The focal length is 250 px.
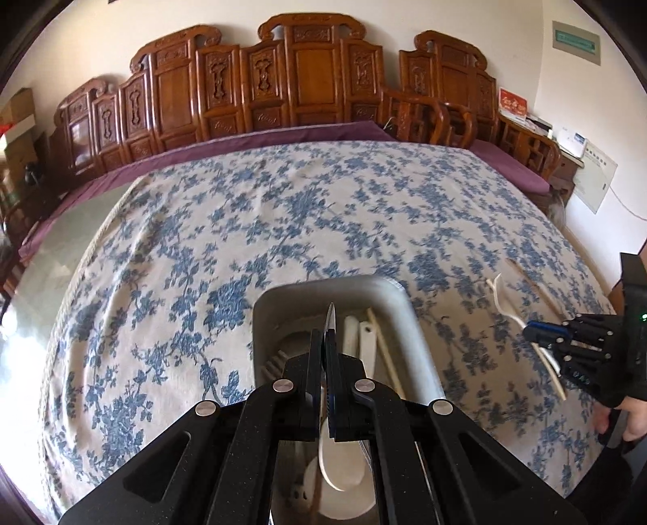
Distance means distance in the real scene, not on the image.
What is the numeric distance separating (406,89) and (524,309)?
1292 millimetres

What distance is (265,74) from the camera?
34.53 inches

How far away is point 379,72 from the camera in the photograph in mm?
929

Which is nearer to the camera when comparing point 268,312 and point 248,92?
point 268,312

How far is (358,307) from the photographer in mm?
236

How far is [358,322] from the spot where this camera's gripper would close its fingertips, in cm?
10.3

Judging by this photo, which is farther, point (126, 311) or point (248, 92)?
point (248, 92)

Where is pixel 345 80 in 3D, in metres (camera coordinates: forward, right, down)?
(0.946, 0.110, -0.957)

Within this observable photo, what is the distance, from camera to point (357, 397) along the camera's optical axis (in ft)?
0.241

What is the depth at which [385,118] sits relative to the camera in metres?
1.024

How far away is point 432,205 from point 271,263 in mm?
285

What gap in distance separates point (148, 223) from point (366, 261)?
1.217 feet

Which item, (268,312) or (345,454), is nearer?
(345,454)

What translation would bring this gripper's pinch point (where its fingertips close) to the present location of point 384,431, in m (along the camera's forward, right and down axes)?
(-0.075, 0.017, 0.007)

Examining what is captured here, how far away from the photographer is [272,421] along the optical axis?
61 millimetres

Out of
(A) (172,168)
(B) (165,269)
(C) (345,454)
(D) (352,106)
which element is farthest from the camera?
(D) (352,106)

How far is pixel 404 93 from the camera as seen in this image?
0.816 m

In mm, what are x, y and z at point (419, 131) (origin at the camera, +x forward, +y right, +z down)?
(771, 361, -537)

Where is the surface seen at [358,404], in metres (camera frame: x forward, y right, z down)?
(0.073, 0.012, 0.043)

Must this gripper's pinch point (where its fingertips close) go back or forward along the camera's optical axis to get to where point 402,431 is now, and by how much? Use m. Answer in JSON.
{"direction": "back", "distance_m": 0.076}

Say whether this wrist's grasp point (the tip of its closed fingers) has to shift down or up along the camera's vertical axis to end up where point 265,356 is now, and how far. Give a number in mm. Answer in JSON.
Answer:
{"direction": "down", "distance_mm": 29}

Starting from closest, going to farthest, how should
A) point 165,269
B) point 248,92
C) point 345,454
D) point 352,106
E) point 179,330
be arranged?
point 345,454 < point 179,330 < point 165,269 < point 248,92 < point 352,106

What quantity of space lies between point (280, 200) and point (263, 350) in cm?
27.0

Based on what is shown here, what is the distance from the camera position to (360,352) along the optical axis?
0.652 feet

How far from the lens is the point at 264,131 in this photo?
100.6 cm

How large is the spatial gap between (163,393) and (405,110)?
113.3cm

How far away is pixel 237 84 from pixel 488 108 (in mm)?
1464
